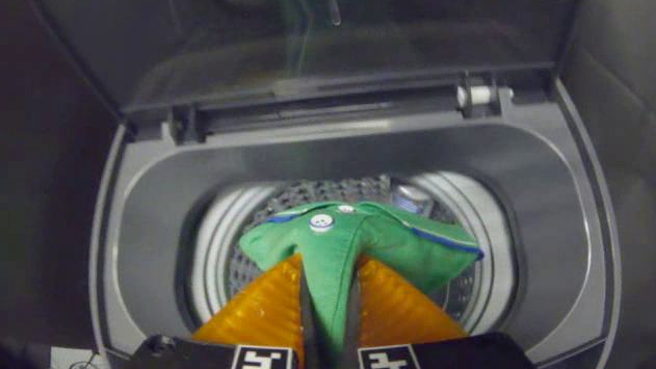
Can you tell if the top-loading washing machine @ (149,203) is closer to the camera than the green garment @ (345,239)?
no
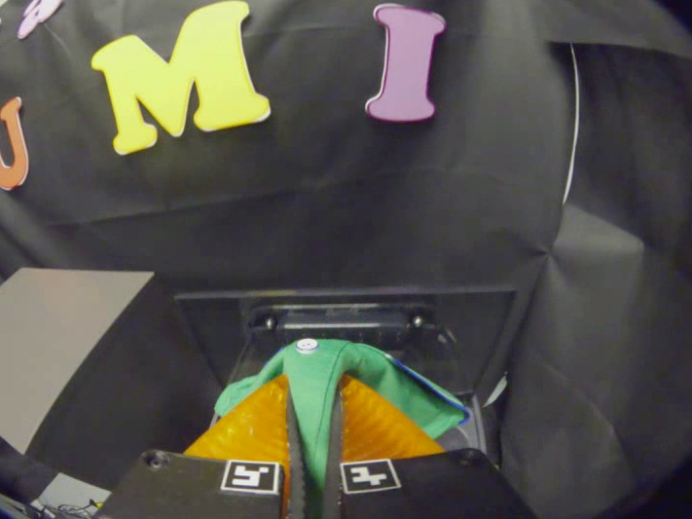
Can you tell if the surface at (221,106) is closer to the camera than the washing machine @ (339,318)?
no
